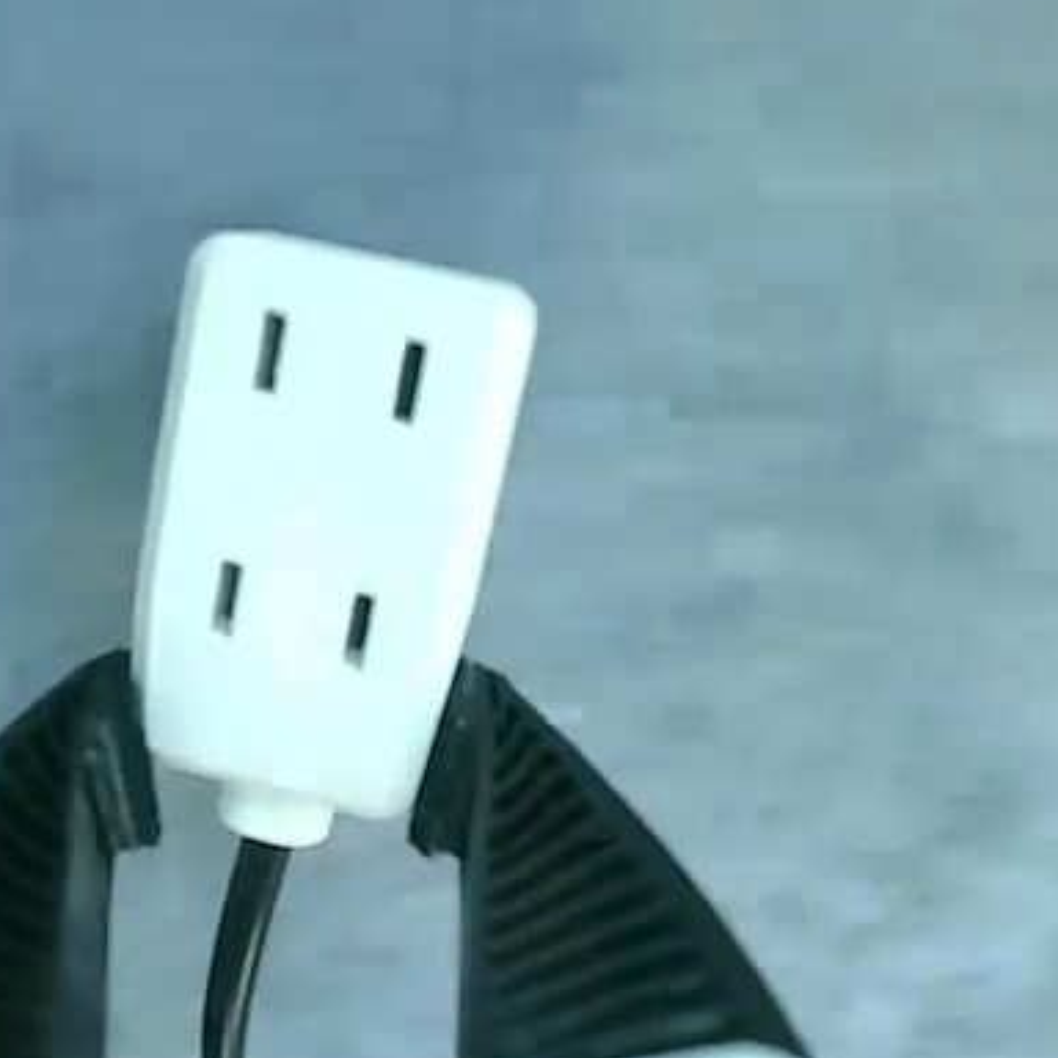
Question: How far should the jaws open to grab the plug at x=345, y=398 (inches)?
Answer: 1.2 in

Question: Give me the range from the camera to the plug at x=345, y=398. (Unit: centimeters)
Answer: 10.9 cm

